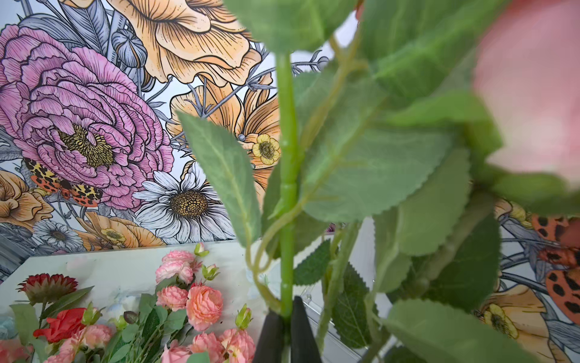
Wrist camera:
the surface at (177, 47) depth value:
12.8 inches.
distance the surface at (265, 59) to the surface at (496, 267):
14.2 inches.
est. distance the surface at (153, 40) to the surface at (240, 81):
5.6 inches.
the surface at (199, 327) compared to the surface at (496, 267), nearer:
The surface at (496, 267).
the surface at (265, 59) depth (from camera):
13.2 inches.
depth to the surface at (153, 40):
12.6 inches.
